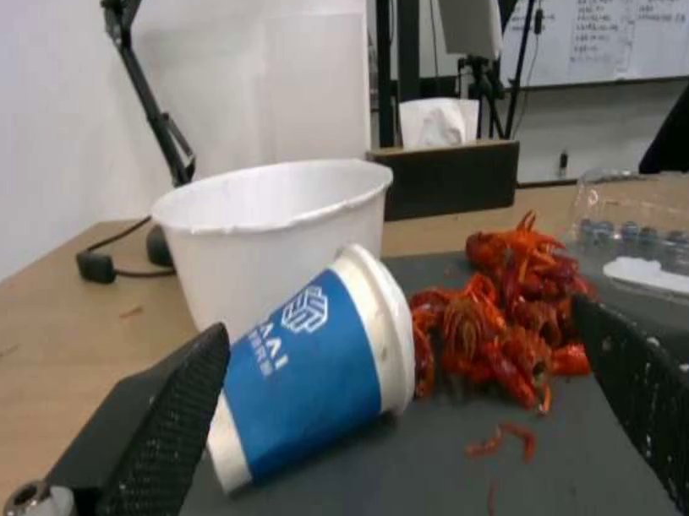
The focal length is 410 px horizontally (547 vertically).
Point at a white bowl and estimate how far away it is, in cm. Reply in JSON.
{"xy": [254, 232], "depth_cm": 30.2}
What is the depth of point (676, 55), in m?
2.33
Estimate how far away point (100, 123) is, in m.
0.69
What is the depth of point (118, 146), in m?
0.70
